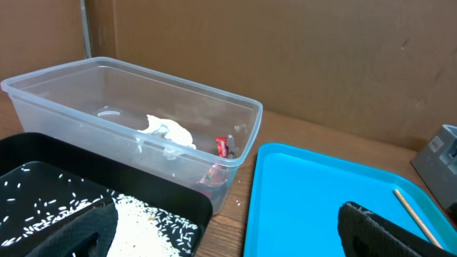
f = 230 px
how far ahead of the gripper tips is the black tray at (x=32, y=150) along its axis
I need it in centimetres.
approx. 18.6 cm
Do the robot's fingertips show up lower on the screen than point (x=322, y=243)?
no
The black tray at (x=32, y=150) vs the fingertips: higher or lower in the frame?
higher
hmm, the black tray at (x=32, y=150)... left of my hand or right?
left
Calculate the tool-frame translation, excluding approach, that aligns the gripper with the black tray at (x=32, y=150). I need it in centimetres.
left: 25.8 cm, down: 8.5 cm
